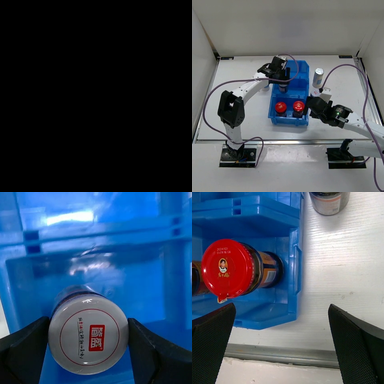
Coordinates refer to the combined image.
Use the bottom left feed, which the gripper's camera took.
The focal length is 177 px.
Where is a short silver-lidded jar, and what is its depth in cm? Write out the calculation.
Location: (87, 340)
Edges: (88, 292), (88, 374)
Size in pixels = 374 − 292 = 82 px
Real size ≈ 6.2 cm
Distance from the camera = focal length × real size / size in pixels = 177 × 6.2 / 82 = 13.4 cm
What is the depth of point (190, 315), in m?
0.26
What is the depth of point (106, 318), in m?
0.13
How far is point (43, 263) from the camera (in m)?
0.26
